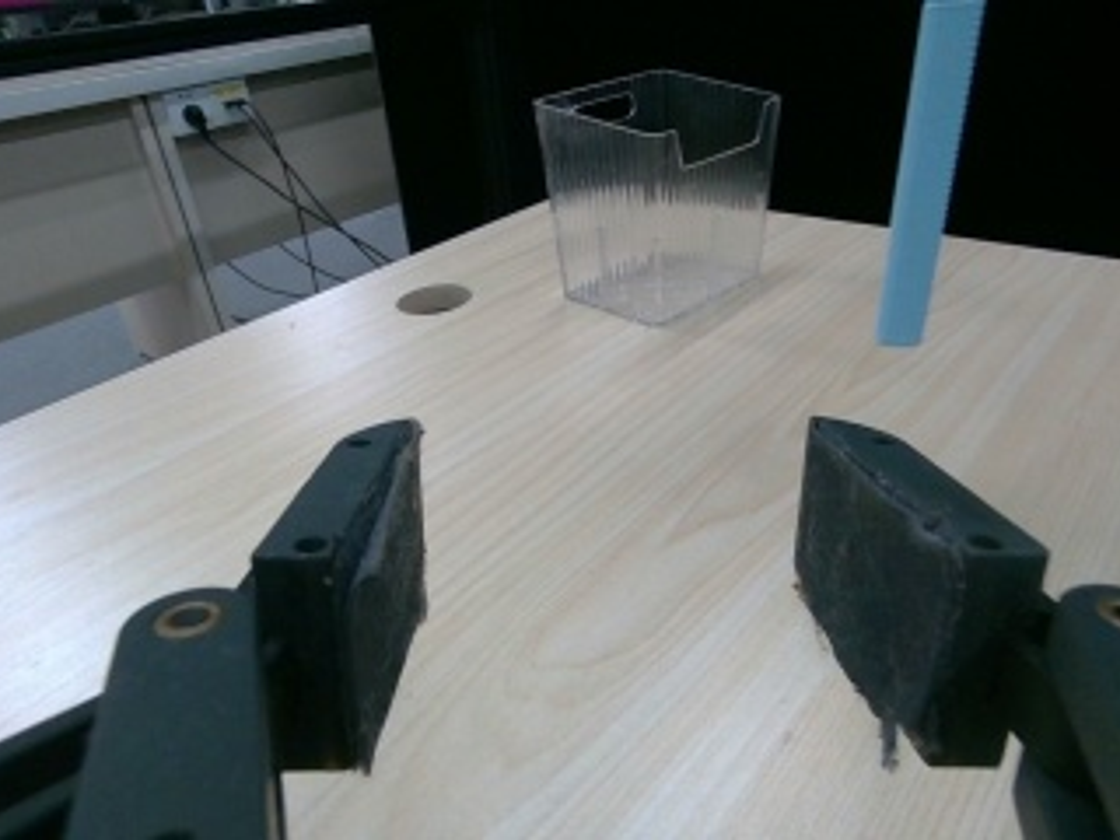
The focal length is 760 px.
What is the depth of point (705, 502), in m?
0.293
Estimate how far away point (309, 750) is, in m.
0.073
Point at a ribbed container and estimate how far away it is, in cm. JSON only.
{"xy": [659, 138], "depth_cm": 36.0}
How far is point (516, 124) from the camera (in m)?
1.364
